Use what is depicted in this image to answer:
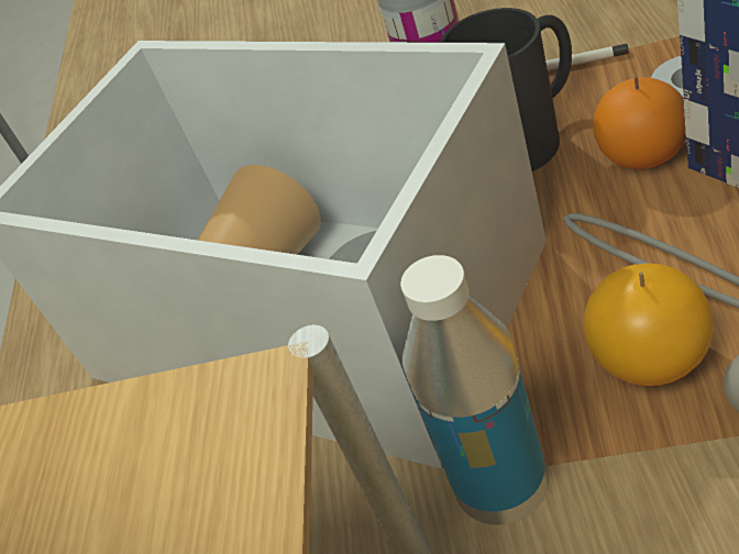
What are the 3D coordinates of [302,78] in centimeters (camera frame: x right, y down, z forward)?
(-4.7, -13.9, 66.1)

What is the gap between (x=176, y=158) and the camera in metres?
0.763

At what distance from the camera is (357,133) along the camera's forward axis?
679 mm

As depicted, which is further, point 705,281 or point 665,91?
point 665,91

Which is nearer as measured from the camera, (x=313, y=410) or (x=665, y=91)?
(x=313, y=410)

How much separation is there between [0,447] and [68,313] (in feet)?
0.894

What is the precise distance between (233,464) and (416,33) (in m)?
0.495

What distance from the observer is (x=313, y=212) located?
72.2 centimetres

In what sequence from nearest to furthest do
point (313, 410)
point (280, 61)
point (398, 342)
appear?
point (398, 342) → point (313, 410) → point (280, 61)

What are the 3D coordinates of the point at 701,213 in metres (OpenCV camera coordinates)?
(0.232, -0.044, 0.669)

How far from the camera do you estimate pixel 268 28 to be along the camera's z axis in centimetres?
104.1

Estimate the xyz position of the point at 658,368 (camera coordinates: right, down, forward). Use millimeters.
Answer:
(164, 52, 544)

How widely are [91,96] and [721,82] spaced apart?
435 millimetres

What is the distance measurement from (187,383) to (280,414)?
49mm

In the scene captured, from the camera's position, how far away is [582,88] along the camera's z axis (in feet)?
2.647

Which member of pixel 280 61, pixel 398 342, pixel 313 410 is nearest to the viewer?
pixel 398 342

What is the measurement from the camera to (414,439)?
0.569 m

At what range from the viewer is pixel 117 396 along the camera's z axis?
0.394m

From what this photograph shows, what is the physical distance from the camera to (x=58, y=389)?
2.387 feet

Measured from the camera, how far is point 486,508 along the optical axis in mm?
533

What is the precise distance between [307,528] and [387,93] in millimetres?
375

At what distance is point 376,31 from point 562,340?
468mm
